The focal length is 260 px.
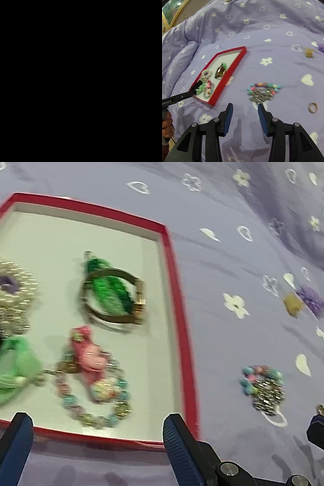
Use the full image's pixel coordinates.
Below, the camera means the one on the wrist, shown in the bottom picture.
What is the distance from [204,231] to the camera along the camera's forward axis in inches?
16.73

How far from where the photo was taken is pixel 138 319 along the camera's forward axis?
231 mm

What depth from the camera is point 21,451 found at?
0.081 meters

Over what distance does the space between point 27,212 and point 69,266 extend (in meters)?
0.121

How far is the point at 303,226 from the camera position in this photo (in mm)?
579

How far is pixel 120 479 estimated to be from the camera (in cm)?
14.7

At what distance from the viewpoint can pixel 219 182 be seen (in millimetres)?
513

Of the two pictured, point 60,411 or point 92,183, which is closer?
point 60,411

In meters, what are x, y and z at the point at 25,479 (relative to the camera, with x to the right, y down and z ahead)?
(-0.080, 0.096, 0.122)

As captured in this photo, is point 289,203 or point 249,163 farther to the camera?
point 289,203

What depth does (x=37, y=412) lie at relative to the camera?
154 mm

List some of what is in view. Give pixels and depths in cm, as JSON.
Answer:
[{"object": "red-rimmed tray", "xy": [183, 329], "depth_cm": 23.3}]

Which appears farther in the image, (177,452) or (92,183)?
(92,183)

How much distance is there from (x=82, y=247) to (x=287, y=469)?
1.083ft

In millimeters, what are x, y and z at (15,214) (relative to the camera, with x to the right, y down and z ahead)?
(-178, -149, 275)

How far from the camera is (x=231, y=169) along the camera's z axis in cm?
51.0

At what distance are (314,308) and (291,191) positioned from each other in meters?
0.300
